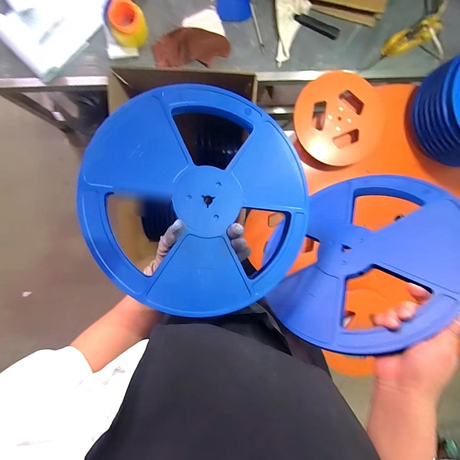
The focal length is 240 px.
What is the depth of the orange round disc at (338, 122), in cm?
74.2
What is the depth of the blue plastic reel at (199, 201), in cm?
35.2
